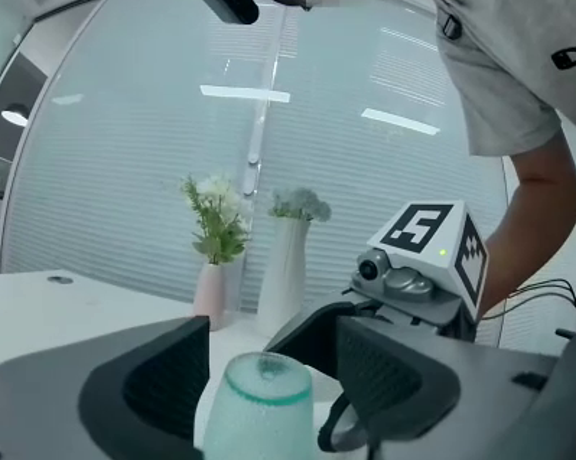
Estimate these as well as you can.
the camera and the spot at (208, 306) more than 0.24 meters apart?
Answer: yes
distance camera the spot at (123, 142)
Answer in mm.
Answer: 602 millimeters
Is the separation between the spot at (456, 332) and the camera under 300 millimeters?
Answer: yes
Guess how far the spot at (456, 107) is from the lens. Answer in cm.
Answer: 75 centimeters
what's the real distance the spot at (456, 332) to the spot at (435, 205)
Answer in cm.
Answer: 11 centimeters
